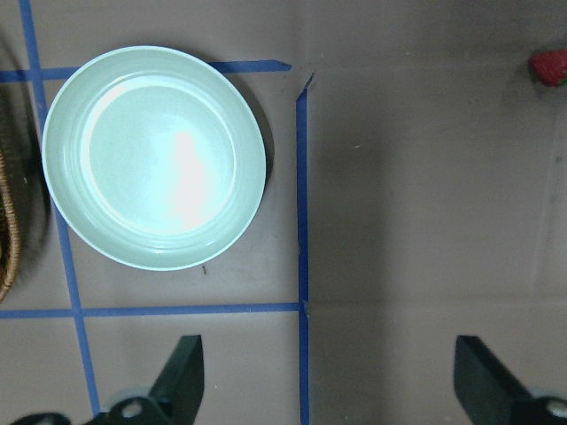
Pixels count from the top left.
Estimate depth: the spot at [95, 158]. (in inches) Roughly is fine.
about 15 in
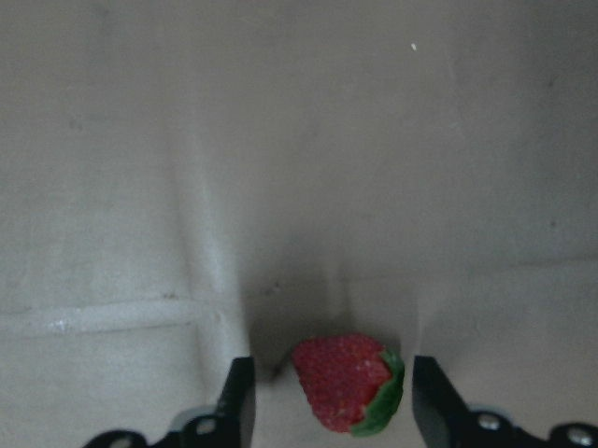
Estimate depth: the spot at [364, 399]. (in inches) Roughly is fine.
about 5 in
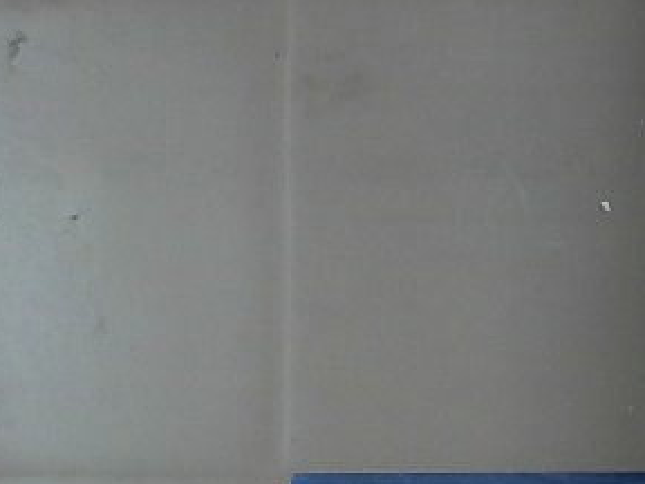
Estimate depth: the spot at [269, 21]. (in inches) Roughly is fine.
about 18 in
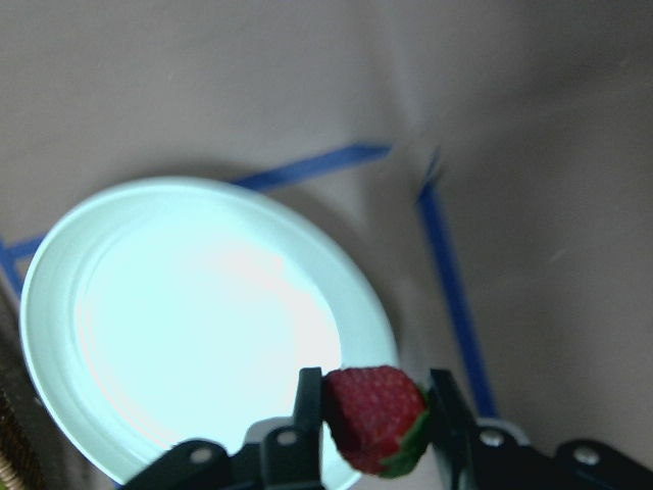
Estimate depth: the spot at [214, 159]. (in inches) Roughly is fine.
about 10 in
